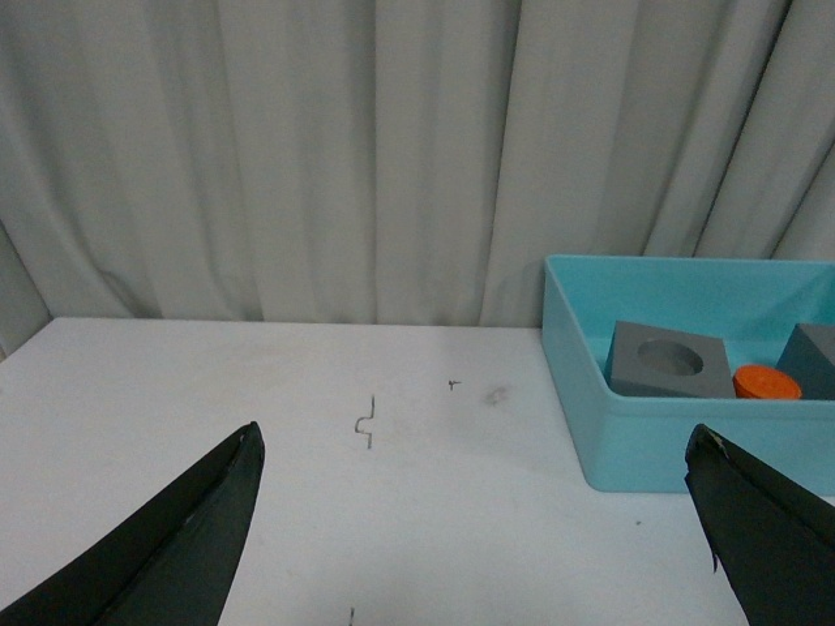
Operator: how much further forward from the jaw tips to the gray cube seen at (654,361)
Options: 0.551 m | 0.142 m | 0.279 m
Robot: 0.279 m
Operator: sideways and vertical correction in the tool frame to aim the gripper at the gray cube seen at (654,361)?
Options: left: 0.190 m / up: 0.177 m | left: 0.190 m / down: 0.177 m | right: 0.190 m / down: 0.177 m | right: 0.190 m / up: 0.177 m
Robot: right: 0.190 m / down: 0.177 m
